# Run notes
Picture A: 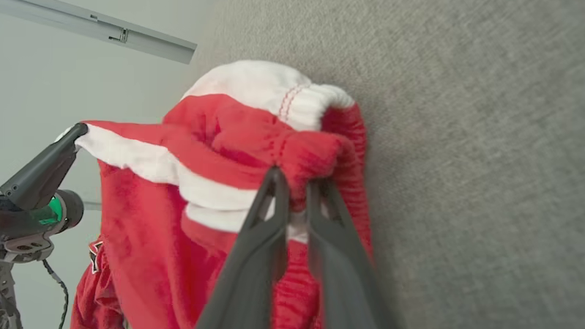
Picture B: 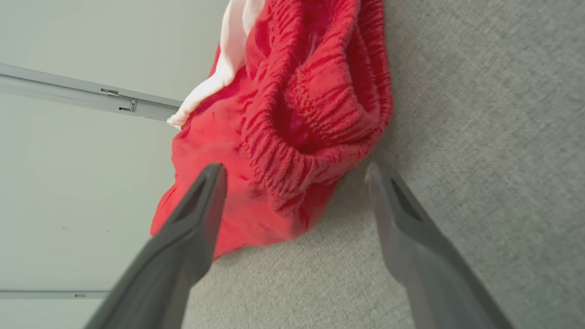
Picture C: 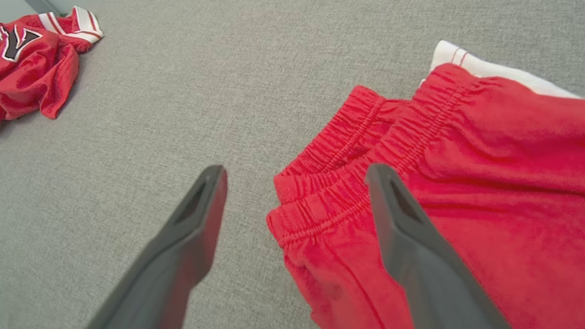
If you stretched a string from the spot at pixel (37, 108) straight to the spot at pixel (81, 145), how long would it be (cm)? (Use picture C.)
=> Around 10.9 cm
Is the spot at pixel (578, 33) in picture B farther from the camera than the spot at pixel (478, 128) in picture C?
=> Nope
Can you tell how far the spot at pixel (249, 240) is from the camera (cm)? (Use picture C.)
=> Around 20.6 cm
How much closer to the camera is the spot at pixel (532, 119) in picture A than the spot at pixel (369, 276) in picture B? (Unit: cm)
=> 6.4 cm
